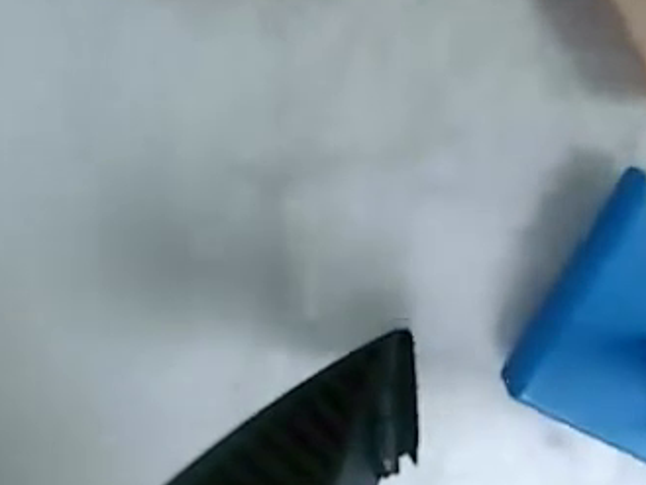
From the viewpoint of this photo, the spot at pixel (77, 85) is 5 in away.
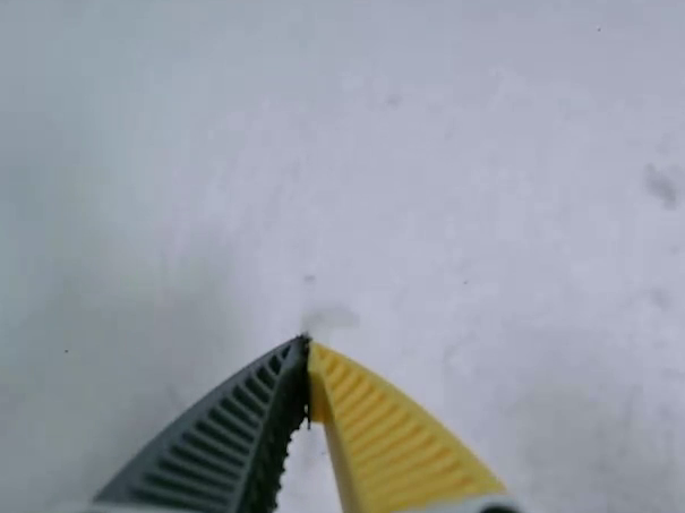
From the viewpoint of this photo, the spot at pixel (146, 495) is 3 in away.
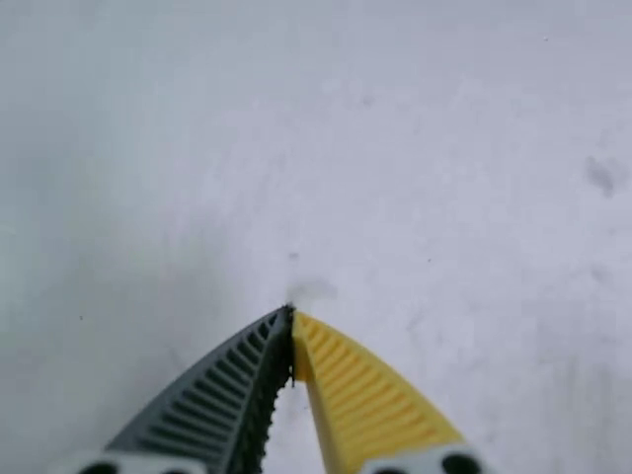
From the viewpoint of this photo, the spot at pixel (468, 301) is 7 in away.
